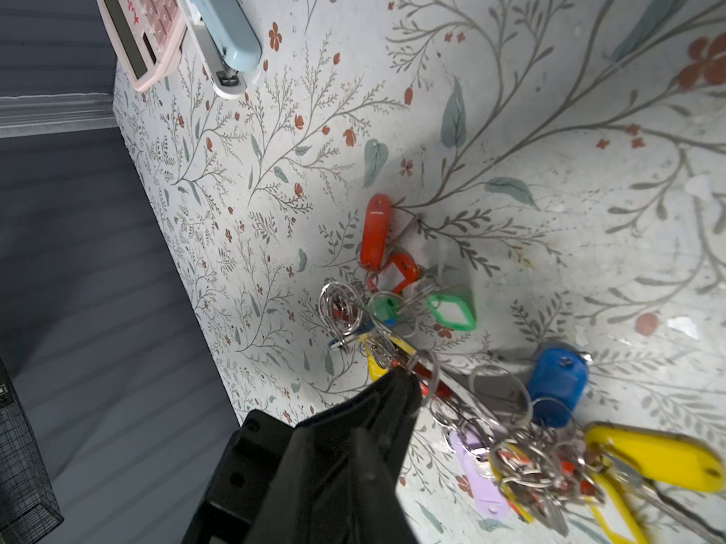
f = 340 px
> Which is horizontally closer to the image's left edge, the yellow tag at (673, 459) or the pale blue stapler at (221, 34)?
the pale blue stapler
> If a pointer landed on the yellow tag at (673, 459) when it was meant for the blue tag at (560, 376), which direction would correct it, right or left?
left
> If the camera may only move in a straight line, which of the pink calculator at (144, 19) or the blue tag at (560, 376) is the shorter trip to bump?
the blue tag
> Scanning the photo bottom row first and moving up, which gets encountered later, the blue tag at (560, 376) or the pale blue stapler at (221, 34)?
the pale blue stapler
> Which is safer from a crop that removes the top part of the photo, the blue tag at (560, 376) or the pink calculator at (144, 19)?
the blue tag
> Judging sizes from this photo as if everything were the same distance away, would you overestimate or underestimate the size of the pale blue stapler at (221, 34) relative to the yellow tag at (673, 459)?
underestimate
